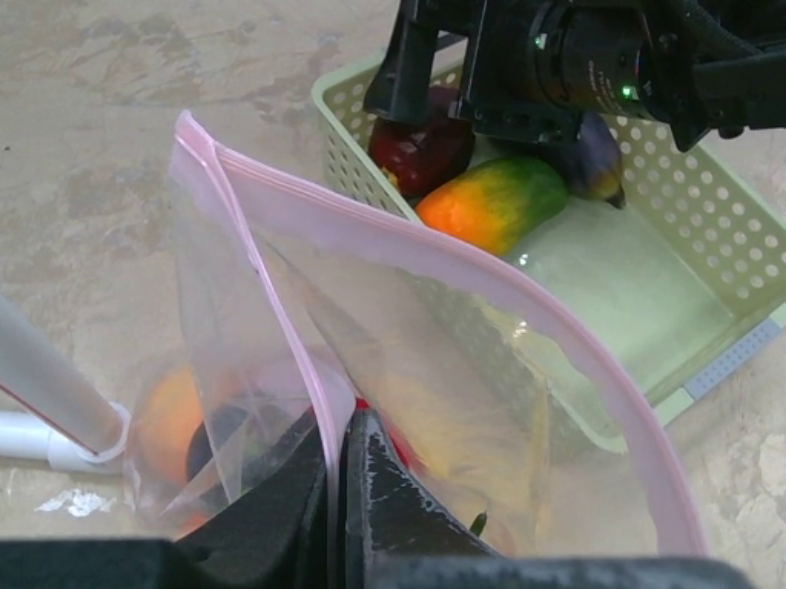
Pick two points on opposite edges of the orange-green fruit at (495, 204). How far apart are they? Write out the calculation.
Physical size ~ 5.7 cm
Endpoints: (470, 171), (521, 238)
Apparent size = sqrt((521 - 470)**2 + (238 - 171)**2) = 84 px
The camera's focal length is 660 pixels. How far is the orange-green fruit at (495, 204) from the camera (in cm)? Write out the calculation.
Distance from the camera = focal length * physical size / apparent size = 660 * 5.7 / 84 = 44.8 cm
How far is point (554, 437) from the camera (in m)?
0.403
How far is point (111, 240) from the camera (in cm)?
45.0
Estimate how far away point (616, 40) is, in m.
0.281
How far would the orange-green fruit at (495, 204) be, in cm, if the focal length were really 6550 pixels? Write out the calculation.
Distance from the camera = focal length * physical size / apparent size = 6550 * 5.7 / 84 = 444.5 cm
